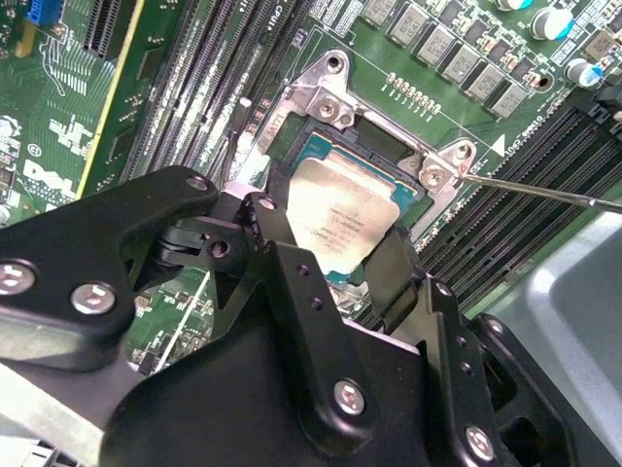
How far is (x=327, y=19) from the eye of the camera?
0.396 ft

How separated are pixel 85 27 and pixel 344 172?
99mm

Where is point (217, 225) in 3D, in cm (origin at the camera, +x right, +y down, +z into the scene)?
(-2.5, -0.2, 10.5)

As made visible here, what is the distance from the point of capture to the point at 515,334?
162mm

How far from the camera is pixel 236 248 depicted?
108mm

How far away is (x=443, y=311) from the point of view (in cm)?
10.3

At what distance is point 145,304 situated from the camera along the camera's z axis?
0.191 meters

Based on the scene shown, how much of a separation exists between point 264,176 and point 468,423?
10.8 cm

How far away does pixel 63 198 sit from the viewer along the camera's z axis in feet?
0.527

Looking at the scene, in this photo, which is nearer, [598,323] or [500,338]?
[500,338]

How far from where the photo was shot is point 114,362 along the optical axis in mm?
61

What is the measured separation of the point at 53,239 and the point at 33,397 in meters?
0.026

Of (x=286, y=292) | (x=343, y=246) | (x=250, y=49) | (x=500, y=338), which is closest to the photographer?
(x=286, y=292)

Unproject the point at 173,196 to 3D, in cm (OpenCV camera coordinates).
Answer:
(-3.4, -0.9, 9.5)

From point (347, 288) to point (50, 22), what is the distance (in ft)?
0.478

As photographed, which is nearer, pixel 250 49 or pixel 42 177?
pixel 250 49

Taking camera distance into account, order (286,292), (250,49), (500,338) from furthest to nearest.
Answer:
(250,49)
(500,338)
(286,292)

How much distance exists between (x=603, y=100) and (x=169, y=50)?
0.454ft

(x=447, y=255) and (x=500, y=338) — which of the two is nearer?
(x=500, y=338)

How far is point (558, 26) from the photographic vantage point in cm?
11.1

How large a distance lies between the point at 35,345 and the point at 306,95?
10.7 cm

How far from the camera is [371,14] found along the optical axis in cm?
11.7

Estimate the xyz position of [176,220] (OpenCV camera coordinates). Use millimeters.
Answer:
(-33, -3, 96)
